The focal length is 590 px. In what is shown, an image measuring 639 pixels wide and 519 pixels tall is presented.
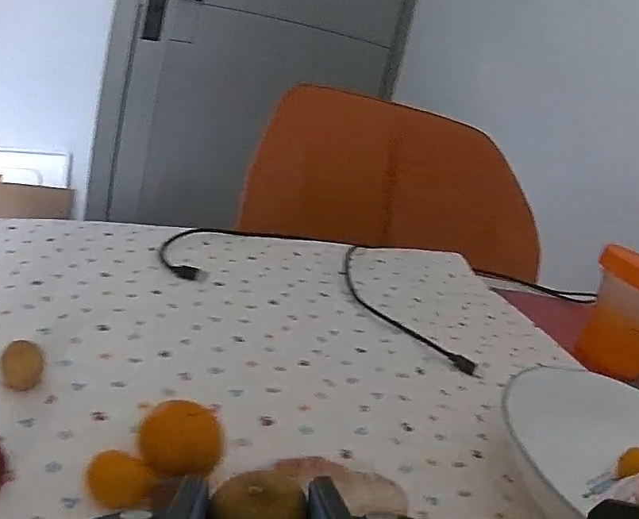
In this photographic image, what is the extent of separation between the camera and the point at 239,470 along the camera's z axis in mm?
260

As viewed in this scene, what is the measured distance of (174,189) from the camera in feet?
5.537

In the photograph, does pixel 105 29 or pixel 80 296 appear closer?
pixel 80 296

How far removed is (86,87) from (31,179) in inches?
11.85

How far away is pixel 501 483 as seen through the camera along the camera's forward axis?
301mm

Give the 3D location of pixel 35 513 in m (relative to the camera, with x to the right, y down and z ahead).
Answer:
(-0.113, 0.099, 0.200)

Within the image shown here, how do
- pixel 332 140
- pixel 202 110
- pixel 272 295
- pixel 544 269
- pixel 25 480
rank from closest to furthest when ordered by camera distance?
pixel 25 480 → pixel 272 295 → pixel 332 140 → pixel 544 269 → pixel 202 110

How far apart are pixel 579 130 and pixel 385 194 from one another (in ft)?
1.854

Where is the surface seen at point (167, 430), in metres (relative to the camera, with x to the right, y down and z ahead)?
(-0.063, 0.071, 0.233)

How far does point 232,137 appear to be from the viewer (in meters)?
1.696

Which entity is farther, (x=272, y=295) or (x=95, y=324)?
(x=272, y=295)

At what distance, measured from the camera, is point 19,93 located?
1.438m

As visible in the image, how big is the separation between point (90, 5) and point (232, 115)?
0.522 m

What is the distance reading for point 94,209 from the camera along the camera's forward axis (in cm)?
162.3

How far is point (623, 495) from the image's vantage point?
0.552ft

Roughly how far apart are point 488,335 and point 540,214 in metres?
0.821

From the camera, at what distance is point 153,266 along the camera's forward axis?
45.5cm

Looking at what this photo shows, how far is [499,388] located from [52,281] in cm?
33.1

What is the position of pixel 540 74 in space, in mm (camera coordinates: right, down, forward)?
(503, -431, 1240)

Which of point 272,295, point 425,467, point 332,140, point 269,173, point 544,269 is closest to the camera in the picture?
point 425,467

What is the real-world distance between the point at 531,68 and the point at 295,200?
0.841 meters

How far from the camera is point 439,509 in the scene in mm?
267

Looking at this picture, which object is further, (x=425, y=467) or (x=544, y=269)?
(x=544, y=269)
